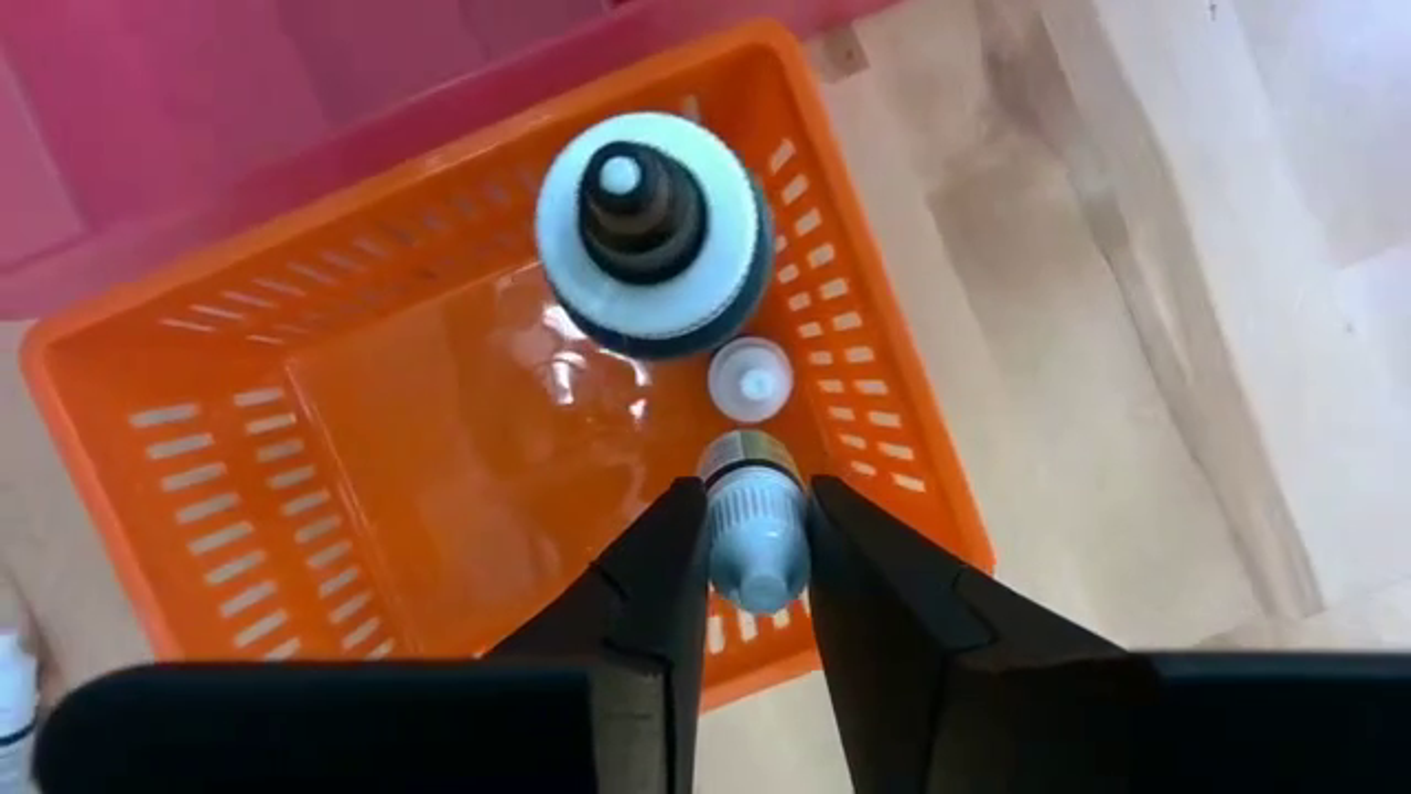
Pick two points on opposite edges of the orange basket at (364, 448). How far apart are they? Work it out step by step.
True size ≈ 14.8 cm
Edges: (121, 579), (887, 287)
Size in pixels = √((887 - 121)² + (579 - 287)²) = 820 px
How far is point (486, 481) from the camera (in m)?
0.188
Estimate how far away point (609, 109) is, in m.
0.124
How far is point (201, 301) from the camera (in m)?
0.137
